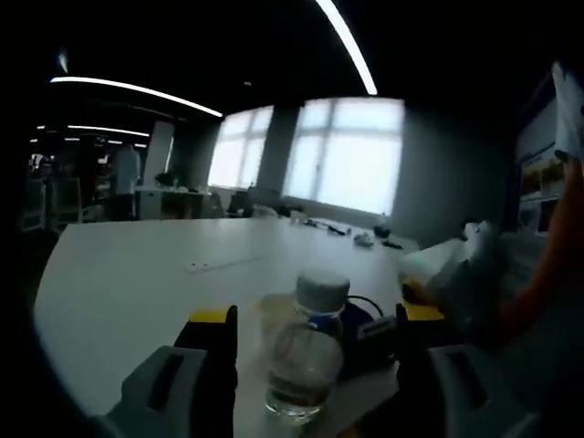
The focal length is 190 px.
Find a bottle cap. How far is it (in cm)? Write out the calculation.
Location: (321, 289)
Endpoints: (296, 288), (347, 294)
Apparent span = sqrt((347 - 296)**2 + (294 - 288)**2) = 51 px
True span ~ 2.9 cm
Depth = focal length * true span / apparent span = 190 * 2.9 / 51 = 10.8 cm
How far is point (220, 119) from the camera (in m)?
3.866
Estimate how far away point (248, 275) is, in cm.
46.3
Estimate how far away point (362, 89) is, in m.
2.485
